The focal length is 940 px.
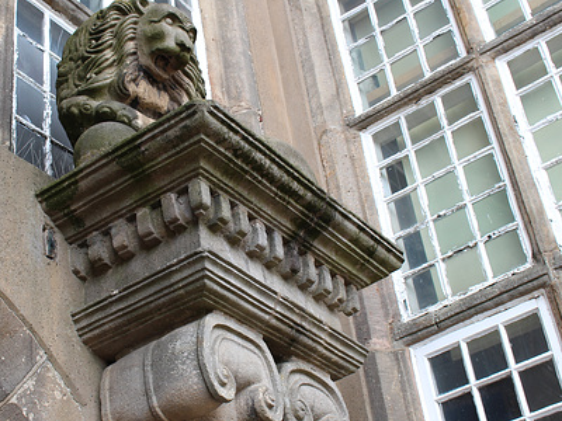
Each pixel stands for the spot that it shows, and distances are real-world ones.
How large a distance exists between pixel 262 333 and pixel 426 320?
151cm

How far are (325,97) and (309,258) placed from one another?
7.36 feet

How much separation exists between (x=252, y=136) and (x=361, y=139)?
233 cm

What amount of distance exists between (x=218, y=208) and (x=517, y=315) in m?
1.90

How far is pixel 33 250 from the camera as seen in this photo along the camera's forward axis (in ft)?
11.1

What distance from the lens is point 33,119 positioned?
422 centimetres

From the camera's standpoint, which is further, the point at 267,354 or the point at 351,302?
the point at 351,302

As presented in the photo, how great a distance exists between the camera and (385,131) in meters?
5.67

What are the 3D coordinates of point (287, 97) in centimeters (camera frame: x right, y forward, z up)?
(4, 599, 72)

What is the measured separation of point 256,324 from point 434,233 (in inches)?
74.6

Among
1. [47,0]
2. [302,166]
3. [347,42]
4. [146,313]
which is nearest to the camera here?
[146,313]

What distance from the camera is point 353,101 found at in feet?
19.2

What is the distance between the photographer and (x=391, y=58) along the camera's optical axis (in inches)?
232

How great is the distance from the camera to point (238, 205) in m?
3.49

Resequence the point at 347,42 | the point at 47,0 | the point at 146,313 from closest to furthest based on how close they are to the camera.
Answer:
the point at 146,313, the point at 47,0, the point at 347,42

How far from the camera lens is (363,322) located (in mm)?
4916

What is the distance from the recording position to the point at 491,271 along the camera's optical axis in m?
4.81

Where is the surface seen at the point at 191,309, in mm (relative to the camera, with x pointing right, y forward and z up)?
(-314, 3272, -349)

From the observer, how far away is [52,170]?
13.6 feet

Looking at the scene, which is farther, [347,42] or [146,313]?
[347,42]

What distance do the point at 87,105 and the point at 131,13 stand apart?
1.82ft

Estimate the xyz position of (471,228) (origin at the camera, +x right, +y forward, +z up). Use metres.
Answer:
(1.00, 5.00, -0.09)

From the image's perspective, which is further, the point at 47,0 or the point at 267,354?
the point at 47,0
